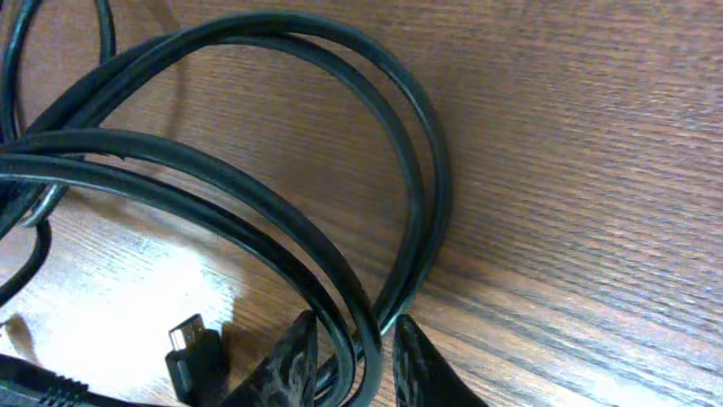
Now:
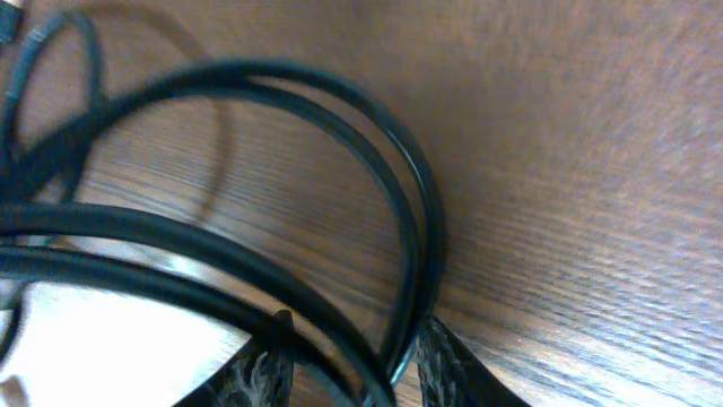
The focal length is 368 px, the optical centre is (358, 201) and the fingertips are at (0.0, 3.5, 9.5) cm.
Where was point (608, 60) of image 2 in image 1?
[624, 41]
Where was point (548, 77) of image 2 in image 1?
[565, 56]
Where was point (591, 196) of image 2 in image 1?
[603, 171]
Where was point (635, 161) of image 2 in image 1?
[648, 136]
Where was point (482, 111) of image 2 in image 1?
[501, 88]
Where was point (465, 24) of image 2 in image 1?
[487, 4]
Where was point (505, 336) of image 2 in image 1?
[518, 303]
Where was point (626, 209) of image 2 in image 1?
[637, 183]
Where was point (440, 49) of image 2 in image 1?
[462, 28]
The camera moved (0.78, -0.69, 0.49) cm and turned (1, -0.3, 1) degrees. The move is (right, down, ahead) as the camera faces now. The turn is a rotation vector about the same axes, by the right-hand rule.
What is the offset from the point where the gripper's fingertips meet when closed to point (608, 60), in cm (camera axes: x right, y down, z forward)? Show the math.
In image 1: (624, 41)
Lens distortion: small
Corrected for the turn = (624, 41) rotated by (-1, 0.3, -1) degrees = (622, 43)
Disparity in y = 43 − 60 = -17 px
Pixels from centre = 43 − 201 = -158 px
Depth = (focal length × move down − pixels from centre × move ahead) / disparity = (368 × (-0.69) − (-158) × 0.49) / (-17) = (-253.92 − (-77.42)) / (-17) = -176.5 / (-17) = 10.4 cm
Right of the camera ≈ 7.2 cm
Down from the camera ≈ -4.1 cm
From the fingertips = (right, down, depth) − fingertips = (7.2, -4.1, 10.4) − (0.0, 3.5, 9.5) = (7.2, -7.6, 0.9) cm
If I closed now, would that point be between the fingertips? no
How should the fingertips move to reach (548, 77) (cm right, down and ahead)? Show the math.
In image 1: (565, 56)
Lens distortion: small
Corrected for the turn = (565, 56) rotated by (-1, 0.3, -1) degrees = (564, 59)
Disparity in y = 59 − 77 = -18 px
Pixels from centre = 59 − 201 = -142 px
Depth = (focal length × move down − pixels from centre × move ahead) / disparity = (368 × (-0.69) − (-142) × 0.49) / (-18) = (-253.92 − (-69.58)) / (-18) = -184.34 / (-18) = 10.2 cm
Right of the camera = (x − centre x) × depth / focal length = (548 − 358) × 10.2 / 368 = 5.3 cm
Down from the camera = (y − centre y) × depth / focal length = (77 − 201) × 10.2 / 368 = -3.4 cm
From the fingertips = (right, down, depth) − fingertips = (5.3, -3.4, 10.2) − (0.0, 3.5, 9.5) = (5.3, -6.9, 0.7) cm
If I closed now, would that point be between the fingertips? no
